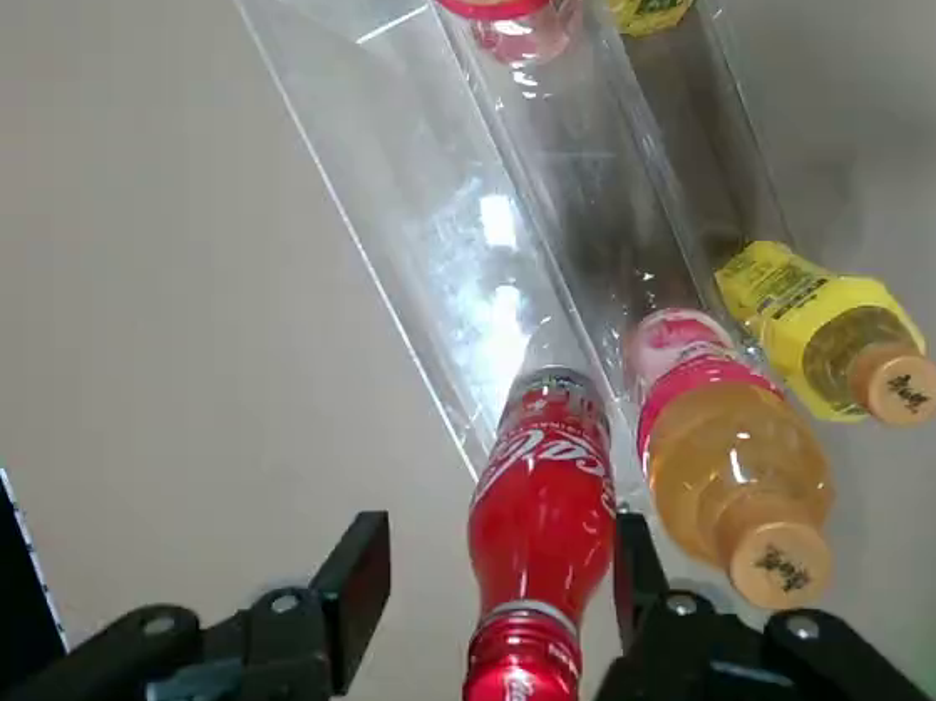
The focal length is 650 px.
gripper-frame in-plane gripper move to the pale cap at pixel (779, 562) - 7.6 cm to the right / 1.9 cm down
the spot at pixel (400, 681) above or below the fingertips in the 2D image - below
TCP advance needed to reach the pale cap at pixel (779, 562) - 2.8 cm
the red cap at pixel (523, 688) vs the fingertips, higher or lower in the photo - lower
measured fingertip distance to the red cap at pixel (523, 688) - 3.2 cm
